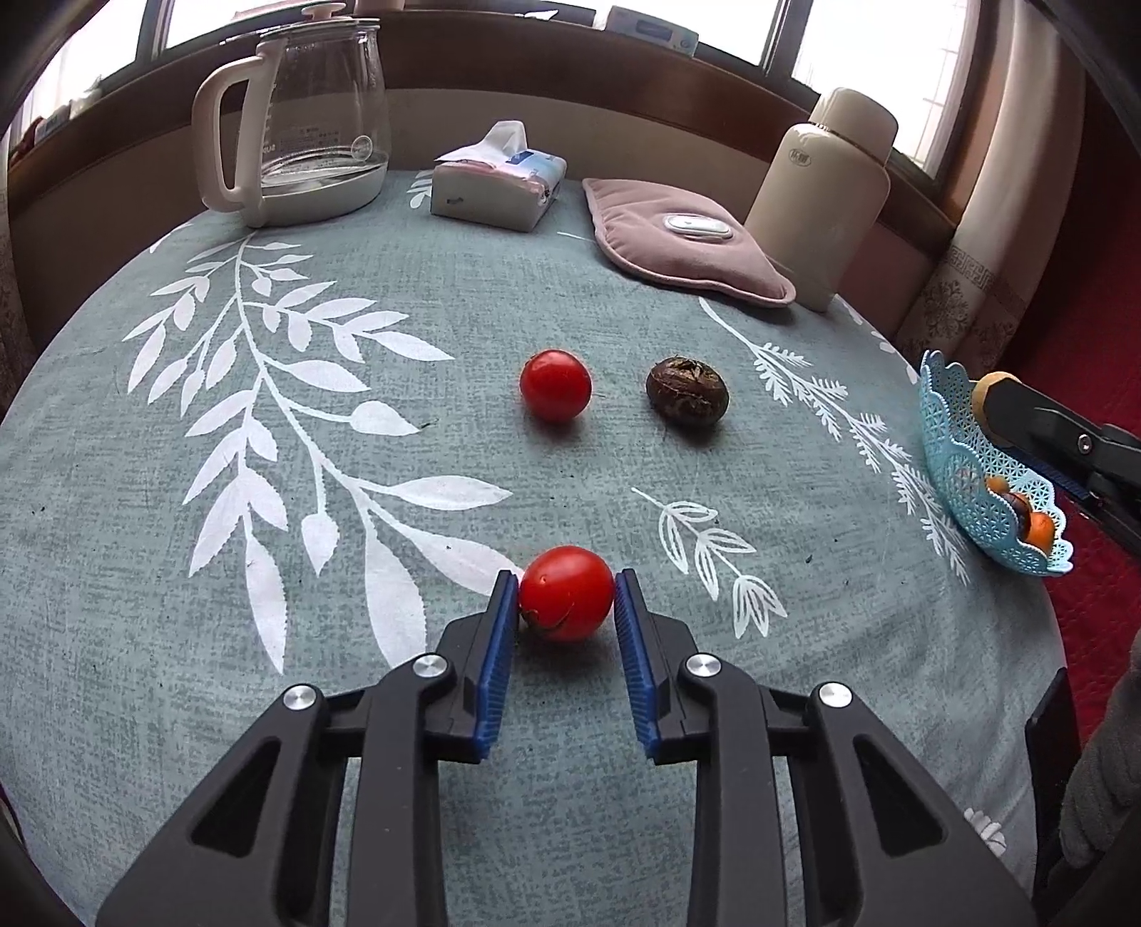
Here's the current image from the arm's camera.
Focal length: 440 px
<question>Suppose a radar at the camera lens pinged once. Would the echo off the dark wrinkled fruit at x=687, y=391 arrive before the echo off the red tomato at x=568, y=584?</question>
<answer>No</answer>
<question>A rangefinder aimed at the dark wrinkled fruit at x=687, y=391 accidentally measured the red tomato at x=568, y=584 instead. Is the resulting reading for the dark wrinkled fruit at x=687, y=391 too low or too high?</question>
<answer>Too low</answer>
